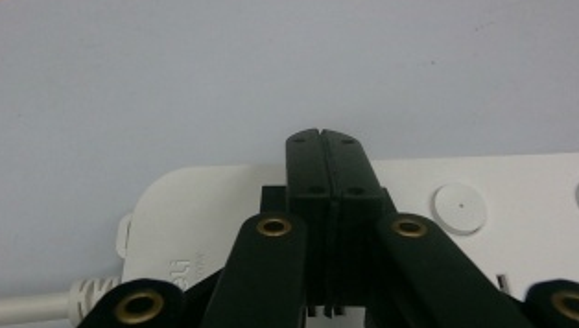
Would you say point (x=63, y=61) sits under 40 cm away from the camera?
yes
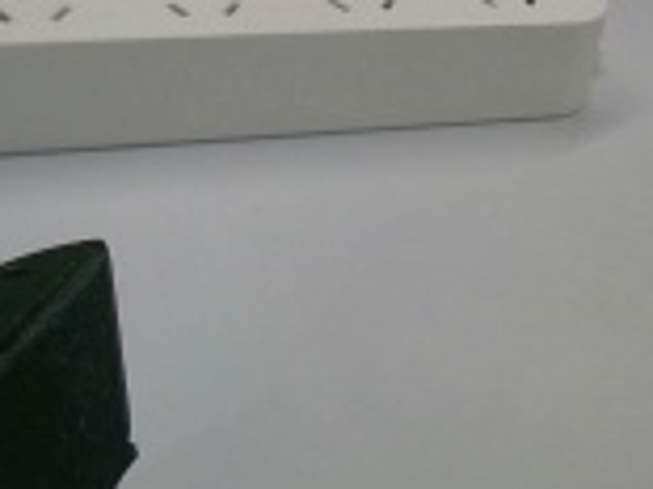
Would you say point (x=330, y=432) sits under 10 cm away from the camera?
no
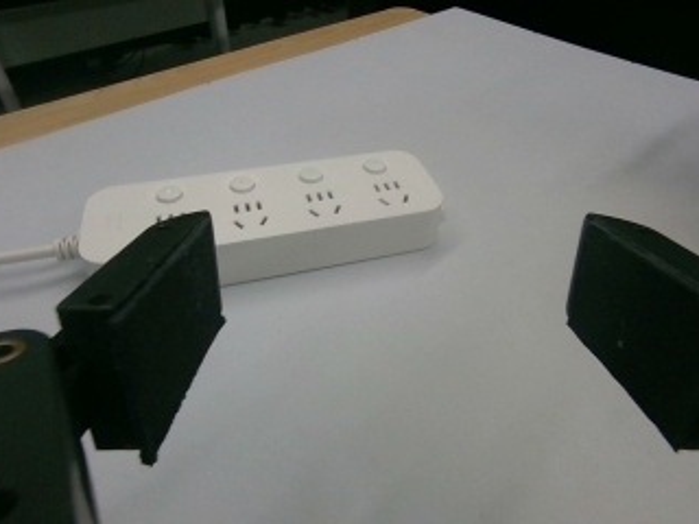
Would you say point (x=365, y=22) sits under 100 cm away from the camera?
yes
